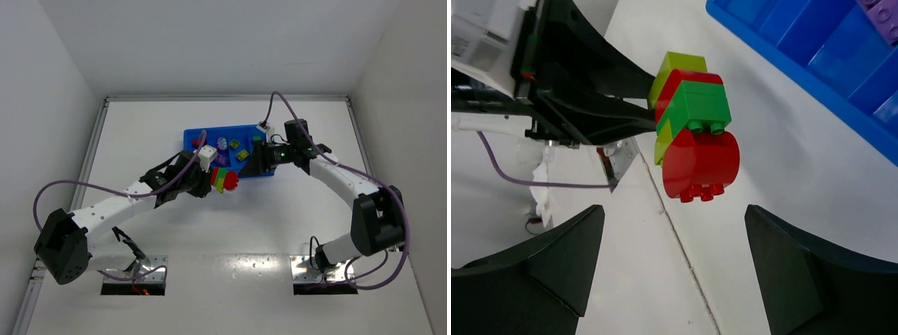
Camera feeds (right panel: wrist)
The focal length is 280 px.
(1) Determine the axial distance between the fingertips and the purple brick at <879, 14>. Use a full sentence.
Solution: The gripper's remaining advance to be level with the purple brick at <879, 14> is 0.138 m.
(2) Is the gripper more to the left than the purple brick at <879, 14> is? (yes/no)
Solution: yes
